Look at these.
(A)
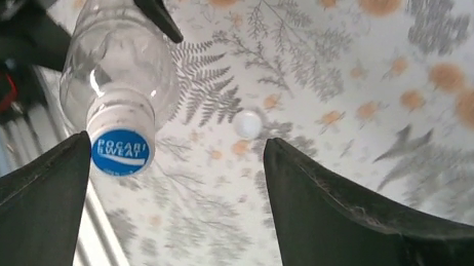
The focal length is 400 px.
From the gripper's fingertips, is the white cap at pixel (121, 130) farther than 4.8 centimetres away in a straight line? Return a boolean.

false

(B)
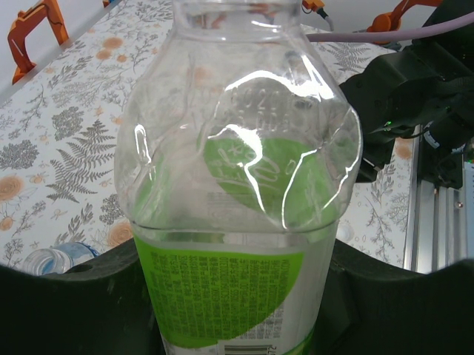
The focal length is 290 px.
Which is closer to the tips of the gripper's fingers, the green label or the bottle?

the green label

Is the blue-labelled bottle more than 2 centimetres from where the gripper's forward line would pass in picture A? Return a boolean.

true

